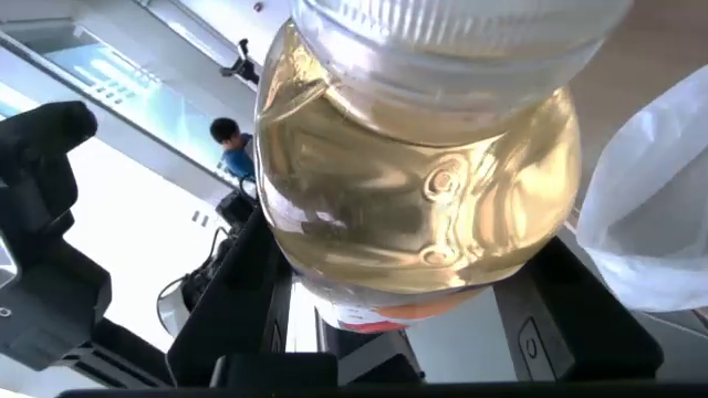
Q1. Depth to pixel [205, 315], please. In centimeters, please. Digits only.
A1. 7.3

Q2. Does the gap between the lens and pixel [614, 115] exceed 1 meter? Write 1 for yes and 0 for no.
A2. 0

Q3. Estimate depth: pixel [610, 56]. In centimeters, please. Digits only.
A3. 68.7

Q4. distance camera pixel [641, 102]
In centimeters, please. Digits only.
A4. 57.6

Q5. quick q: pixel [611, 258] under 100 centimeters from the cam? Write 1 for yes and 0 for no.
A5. 1

